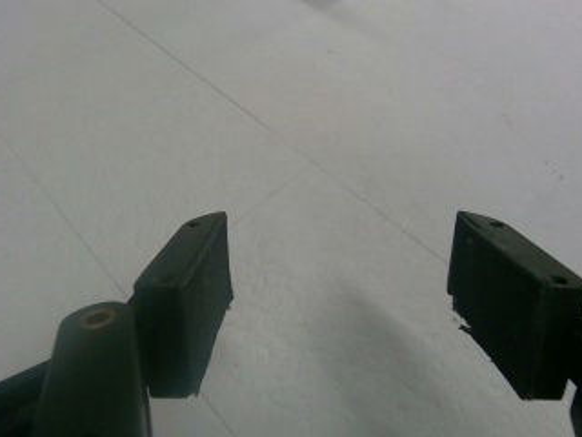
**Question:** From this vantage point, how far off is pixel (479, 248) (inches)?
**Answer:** 3.3 inches.

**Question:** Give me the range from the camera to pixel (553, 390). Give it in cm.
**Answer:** 6.9 centimetres.

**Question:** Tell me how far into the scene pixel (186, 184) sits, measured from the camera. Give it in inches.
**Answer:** 6.8 inches.

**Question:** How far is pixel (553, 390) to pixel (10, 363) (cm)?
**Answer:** 15.7 centimetres.

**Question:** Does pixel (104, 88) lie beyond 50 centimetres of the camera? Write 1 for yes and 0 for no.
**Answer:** 0

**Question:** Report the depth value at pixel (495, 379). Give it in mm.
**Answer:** 126 millimetres.

